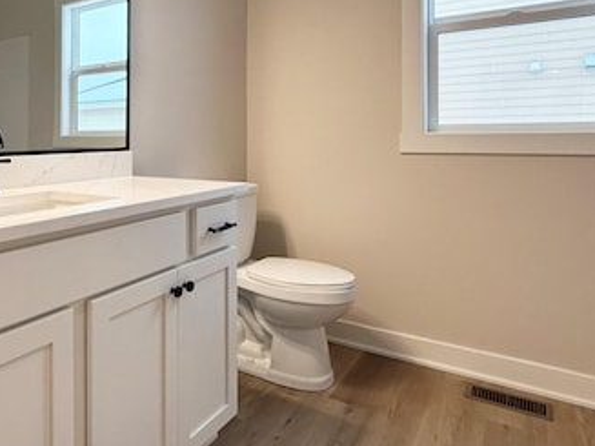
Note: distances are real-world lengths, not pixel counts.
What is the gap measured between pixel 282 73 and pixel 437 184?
919 mm

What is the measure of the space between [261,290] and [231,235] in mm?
485

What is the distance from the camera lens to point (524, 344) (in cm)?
227

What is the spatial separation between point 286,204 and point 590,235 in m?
1.24

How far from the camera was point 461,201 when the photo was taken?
2.25 metres

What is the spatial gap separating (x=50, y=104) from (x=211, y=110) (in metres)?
0.93

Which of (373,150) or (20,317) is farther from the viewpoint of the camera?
(373,150)

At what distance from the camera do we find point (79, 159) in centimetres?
155

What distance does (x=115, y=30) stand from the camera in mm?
1609

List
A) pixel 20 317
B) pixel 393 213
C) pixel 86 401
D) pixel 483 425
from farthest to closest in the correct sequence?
pixel 393 213, pixel 483 425, pixel 86 401, pixel 20 317

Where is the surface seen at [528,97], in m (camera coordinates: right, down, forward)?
(0.94, -0.55, 2.17)

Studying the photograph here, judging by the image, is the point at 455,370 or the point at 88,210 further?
the point at 455,370

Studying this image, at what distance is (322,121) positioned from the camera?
2.41m

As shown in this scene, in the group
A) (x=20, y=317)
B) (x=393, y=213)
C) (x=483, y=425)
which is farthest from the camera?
(x=393, y=213)

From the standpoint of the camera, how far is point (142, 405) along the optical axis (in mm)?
1213

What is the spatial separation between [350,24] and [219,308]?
152 centimetres

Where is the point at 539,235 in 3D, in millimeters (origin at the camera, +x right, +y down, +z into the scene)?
(924, 18, 2172)

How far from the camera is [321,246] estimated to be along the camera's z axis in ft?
8.31

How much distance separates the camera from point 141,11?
173cm

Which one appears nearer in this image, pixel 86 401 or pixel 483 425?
pixel 86 401

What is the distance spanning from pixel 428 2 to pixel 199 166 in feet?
4.26

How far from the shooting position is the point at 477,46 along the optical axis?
220 cm

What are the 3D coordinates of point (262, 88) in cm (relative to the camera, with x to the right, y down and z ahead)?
(-20, -74, 251)
